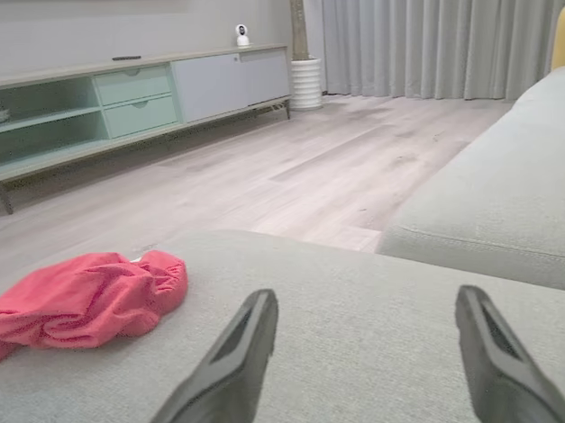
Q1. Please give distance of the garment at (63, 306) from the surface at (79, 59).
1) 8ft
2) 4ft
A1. 1

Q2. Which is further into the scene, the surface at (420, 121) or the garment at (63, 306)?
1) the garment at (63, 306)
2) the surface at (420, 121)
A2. 2

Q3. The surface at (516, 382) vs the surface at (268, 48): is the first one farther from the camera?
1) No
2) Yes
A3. 1

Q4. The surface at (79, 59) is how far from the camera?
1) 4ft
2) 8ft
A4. 2

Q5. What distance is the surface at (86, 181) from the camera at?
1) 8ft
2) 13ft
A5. 1

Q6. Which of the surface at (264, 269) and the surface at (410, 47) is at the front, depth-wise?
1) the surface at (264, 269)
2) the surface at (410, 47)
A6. 1

